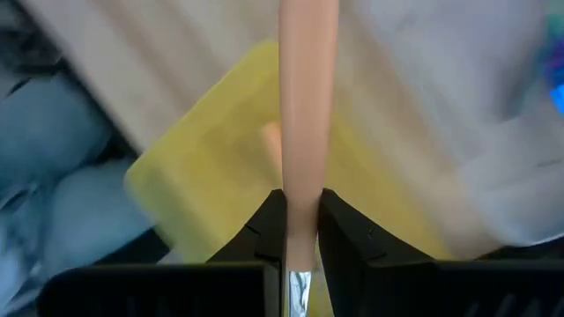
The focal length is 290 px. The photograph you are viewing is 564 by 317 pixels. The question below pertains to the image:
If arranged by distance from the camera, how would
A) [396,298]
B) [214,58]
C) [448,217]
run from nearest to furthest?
[396,298], [448,217], [214,58]

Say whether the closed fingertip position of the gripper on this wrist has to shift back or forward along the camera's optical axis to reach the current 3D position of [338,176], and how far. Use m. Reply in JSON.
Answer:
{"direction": "forward", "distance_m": 0.155}

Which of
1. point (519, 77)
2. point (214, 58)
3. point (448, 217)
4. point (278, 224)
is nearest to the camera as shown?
point (278, 224)

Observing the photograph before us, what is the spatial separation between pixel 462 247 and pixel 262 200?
184 mm

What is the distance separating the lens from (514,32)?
204mm

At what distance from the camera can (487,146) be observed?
22.5cm

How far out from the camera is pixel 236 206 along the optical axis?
30.0 cm

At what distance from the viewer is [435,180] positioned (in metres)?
0.243

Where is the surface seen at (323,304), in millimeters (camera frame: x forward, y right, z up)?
(280, 42, -145)

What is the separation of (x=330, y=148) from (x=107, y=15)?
0.872 feet

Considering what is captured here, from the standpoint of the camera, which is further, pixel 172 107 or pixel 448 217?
pixel 172 107

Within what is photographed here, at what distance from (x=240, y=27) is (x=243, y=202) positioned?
16.8cm

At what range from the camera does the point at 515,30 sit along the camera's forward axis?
0.669 feet

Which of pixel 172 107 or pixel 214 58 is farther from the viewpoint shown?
pixel 172 107

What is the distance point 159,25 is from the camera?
28.1 centimetres

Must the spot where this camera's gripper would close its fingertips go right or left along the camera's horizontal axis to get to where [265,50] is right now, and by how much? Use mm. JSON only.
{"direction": "left", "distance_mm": 24}

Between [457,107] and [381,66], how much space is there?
0.225 feet

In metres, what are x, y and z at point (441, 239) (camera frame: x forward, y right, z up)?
(0.250, 0.140, -0.073)

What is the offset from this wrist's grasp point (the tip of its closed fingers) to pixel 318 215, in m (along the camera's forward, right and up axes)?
(-0.010, 0.002, -0.002)

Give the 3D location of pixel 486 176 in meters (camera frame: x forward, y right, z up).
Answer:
(0.231, 0.167, -0.017)

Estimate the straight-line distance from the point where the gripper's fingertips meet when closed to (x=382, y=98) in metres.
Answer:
0.166

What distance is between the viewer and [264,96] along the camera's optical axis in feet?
0.865

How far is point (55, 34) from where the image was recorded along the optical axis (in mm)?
319

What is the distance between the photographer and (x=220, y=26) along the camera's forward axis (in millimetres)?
265

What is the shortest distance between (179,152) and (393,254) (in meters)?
0.279

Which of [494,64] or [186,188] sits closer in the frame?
[494,64]

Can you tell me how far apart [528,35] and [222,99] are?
0.246 meters
